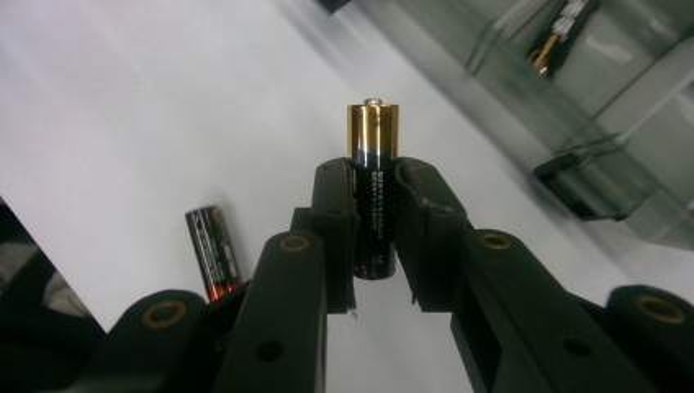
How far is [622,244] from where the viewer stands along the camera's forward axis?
136mm

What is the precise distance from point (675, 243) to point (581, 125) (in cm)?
5.5

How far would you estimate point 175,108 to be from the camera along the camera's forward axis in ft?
0.534

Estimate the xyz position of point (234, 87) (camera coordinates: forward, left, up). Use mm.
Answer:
(159, 50, 48)

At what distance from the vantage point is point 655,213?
106mm

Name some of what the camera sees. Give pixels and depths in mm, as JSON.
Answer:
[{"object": "black latch", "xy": [580, 192], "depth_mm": 119}, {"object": "battery", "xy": [374, 185], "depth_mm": 92}]

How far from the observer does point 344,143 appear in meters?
0.151

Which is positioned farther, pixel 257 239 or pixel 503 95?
pixel 257 239

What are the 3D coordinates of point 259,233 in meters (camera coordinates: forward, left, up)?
(0.157, 0.038, -0.016)

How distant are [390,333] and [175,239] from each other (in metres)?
0.104

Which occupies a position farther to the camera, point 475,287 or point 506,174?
point 506,174

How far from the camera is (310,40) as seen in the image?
15.4 cm

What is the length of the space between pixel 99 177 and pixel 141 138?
0.029 meters

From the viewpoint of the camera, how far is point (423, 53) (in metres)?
0.147

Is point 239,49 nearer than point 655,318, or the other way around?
point 655,318

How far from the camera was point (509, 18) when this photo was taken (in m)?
0.108

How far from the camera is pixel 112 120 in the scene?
168 millimetres
